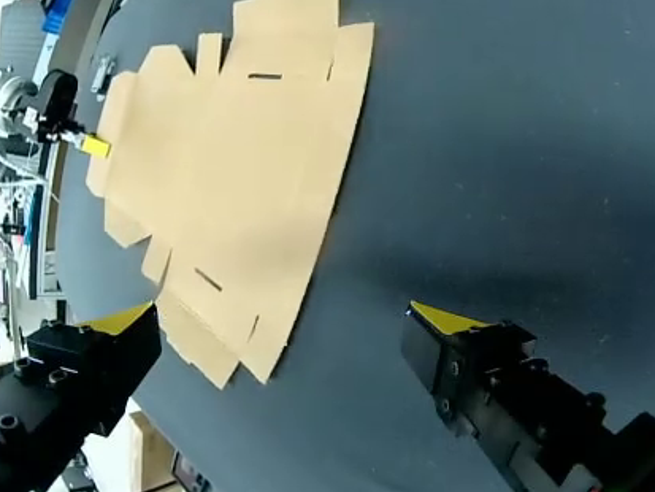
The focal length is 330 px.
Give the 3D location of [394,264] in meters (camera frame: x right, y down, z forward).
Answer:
(0.042, 0.012, 0.207)

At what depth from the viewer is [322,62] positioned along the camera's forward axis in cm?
23.1

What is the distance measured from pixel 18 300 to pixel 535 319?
3.37 metres

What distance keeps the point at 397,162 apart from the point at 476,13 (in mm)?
120

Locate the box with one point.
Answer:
[235, 146]

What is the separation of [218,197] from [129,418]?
130.2 cm

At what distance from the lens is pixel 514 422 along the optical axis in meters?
0.05

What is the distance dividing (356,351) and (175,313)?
211 mm

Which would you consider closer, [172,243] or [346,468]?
[346,468]

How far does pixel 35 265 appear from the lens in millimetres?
1053

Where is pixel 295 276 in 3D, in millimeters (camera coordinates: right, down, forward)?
(-23, 23, 245)

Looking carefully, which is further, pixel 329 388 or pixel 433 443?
pixel 329 388

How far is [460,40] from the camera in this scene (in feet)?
0.58

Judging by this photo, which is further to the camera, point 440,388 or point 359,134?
point 359,134

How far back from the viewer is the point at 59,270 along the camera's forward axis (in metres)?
0.62

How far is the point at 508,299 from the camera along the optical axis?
17.0cm

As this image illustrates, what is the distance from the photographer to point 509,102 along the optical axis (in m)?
0.16

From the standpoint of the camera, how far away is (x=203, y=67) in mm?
313
